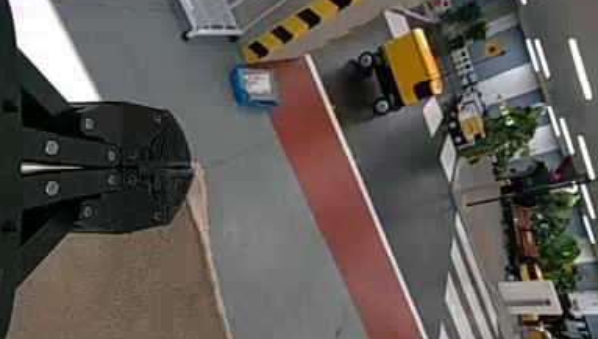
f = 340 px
Is the spot at pixel 386,77 less than 600 centimeters from the camera?
yes
How much is the distance from the spot at pixel 394,288 to the spot at pixel 294,74, in centimetres? Just the number.
201
the depth at the spot at pixel 35,53, in centimetres? Just the number.
39
how far is the spot at pixel 35,53 from the spot at pixel 386,77 in real life
(in centimetres) Just the number.
376
Is the spot at pixel 294,74 located more distant from the camera compared to the spot at pixel 348,94?
no
how much further is the spot at pixel 428,114 than the spot at pixel 427,319 from the cam
(in centimetres) Just the number.
314
Would you say the spot at pixel 394,288 lies more than 400 centimeters from where the camera is?
no
Tell me the distance between the spot at pixel 427,319 and the spot at pixel 428,114. (in centimetres) Just the number.
424
